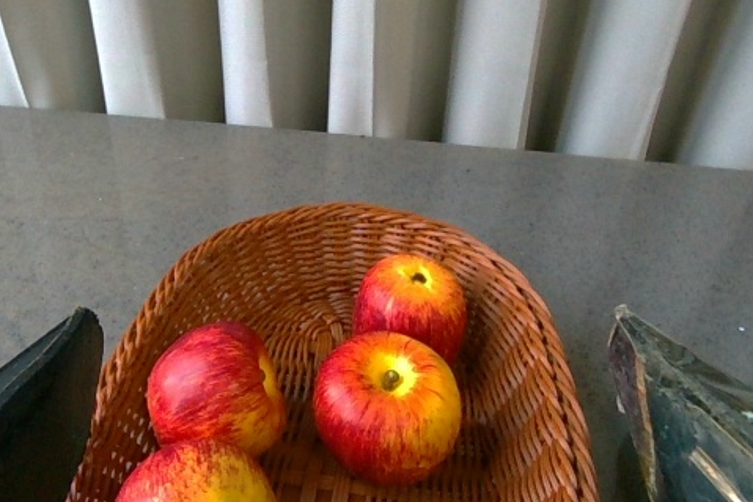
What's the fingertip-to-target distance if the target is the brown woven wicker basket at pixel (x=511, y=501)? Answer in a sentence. The separation between the fingertips and the brown woven wicker basket at pixel (x=511, y=501) measures 25.8 centimeters.
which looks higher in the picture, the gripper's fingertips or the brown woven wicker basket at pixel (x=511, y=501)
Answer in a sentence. In the picture, the gripper's fingertips appear higher than the brown woven wicker basket at pixel (x=511, y=501).
